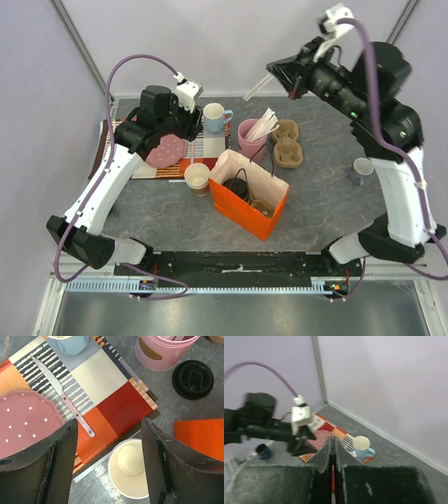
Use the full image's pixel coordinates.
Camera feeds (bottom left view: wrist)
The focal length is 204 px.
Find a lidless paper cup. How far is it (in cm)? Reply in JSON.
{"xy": [135, 468], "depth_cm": 39.6}
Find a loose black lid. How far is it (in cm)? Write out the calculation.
Pixel: (193, 378)
Edges: (178, 365), (207, 394)
Span in the image = √((207 − 178)² + (394 − 365)²) = 41 px
Actual span ≈ 9.0 cm
Distance = focal length × actual span ÷ span in the image = 204 × 9.0 ÷ 41 = 44.8 cm
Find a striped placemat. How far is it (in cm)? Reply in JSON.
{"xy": [113, 396], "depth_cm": 44.9}
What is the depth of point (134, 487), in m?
0.343
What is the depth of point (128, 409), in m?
0.441
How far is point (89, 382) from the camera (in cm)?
45.7
